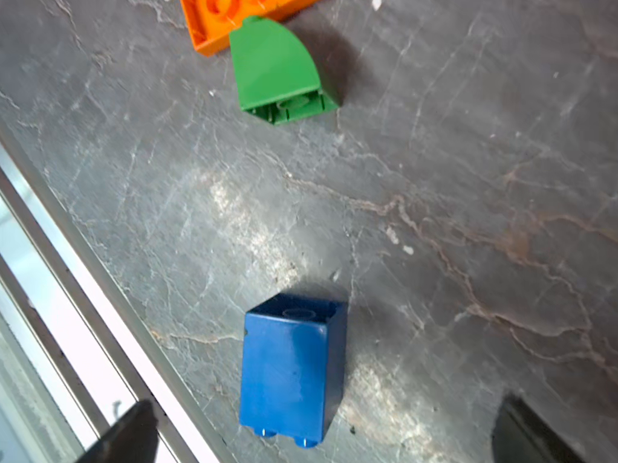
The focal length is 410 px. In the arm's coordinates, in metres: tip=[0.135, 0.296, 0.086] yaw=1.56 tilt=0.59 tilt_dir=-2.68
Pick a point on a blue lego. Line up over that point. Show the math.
Blue lego: pixel (297, 328)
Going straight down, the gripper lands at: (370, 334)
Offset right in the picture ~ -0.020 m
Offset up in the picture ~ 0.009 m
Picture right, in the arm's axes = (cos(yaw), sin(yaw)) = (cos(1.56), sin(1.56)) = (0.011, 1.000)
Picture up, in the arm's axes = (-sin(yaw), cos(yaw)) = (-1.000, 0.011)
Move = offset right * picture right + offset up * picture up = -0.020 * (0.011, 1.000) + 0.009 * (-1.000, 0.011) = (-0.009, -0.020) m
Target = tip + move = (0.135, 0.296) + (-0.009, -0.020) = (0.126, 0.276) m
Length of the move = sqrt((-0.009)**2 + (-0.020)**2) = 0.022 m
Lined up before moving (within 0.02 m)? 0.022 >= 0.02, so no
